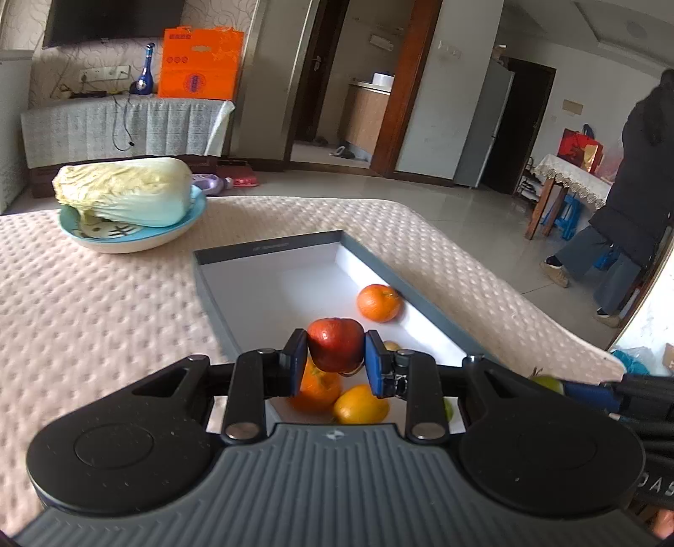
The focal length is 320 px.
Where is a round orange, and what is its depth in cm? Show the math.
Position in the image: (378, 302)
Endpoints: (359, 293), (398, 312)
Apparent span = sqrt((398 - 359)^2 + (312 - 293)^2) = 43 px
Real span: about 4.1 cm
Distance = focal length * real span / apparent span = 320 * 4.1 / 43 = 30.5 cm
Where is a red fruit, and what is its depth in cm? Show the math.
Position in the image: (335, 341)
Endpoints: (335, 318), (335, 372)
Apparent span = 372 - 318 = 54 px
Real span: about 2.6 cm
Distance = focal length * real span / apparent span = 320 * 2.6 / 54 = 15.4 cm
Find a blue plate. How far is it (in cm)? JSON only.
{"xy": [129, 240], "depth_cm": 27.1}
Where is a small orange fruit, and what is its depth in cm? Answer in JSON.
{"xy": [357, 405], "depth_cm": 18.2}
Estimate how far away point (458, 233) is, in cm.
208.4
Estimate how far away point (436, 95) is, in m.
2.417
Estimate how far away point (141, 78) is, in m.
1.300
